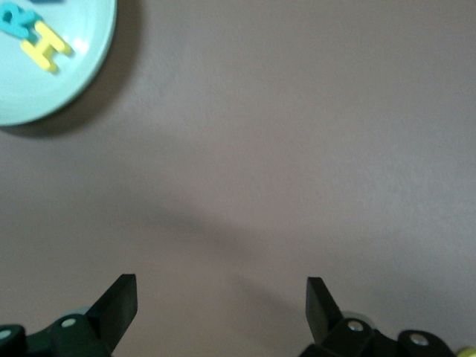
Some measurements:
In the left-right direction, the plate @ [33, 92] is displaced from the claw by 170 mm to the left.
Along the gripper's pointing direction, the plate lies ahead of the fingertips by 97 mm.
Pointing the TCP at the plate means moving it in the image up.
